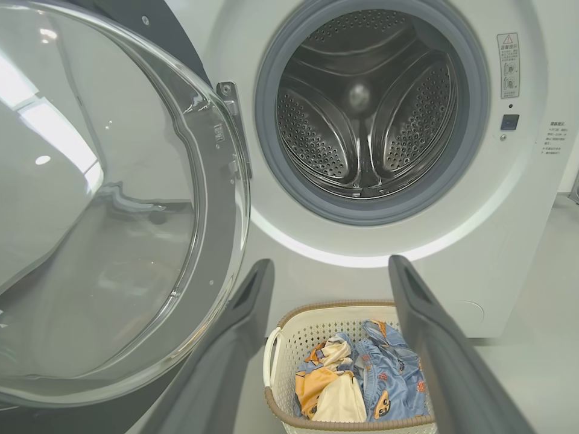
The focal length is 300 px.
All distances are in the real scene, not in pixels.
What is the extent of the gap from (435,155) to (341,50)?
1.094 ft

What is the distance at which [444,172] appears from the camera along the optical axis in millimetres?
429

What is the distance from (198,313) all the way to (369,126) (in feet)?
1.96

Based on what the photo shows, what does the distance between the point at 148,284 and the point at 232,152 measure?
0.15 meters

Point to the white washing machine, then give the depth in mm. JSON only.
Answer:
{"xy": [530, 199], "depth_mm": 405}

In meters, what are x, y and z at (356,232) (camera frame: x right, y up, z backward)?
(0.115, -0.027, -0.499)

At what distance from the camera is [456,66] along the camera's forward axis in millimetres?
368

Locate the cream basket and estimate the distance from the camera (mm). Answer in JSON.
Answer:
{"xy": [301, 325], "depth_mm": 539}

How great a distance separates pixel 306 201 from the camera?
1.605 feet

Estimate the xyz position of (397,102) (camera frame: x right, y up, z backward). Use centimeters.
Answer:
(25.4, 27.2, -68.4)

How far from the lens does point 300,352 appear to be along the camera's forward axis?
1.735ft

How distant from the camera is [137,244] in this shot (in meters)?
0.29

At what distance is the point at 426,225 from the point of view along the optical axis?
47.1 cm

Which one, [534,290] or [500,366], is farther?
[534,290]

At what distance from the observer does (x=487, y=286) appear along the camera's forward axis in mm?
488

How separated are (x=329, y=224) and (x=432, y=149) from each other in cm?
20.7

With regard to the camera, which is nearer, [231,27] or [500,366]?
[231,27]

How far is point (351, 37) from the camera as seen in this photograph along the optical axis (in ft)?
1.96

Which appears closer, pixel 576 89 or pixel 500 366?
pixel 576 89
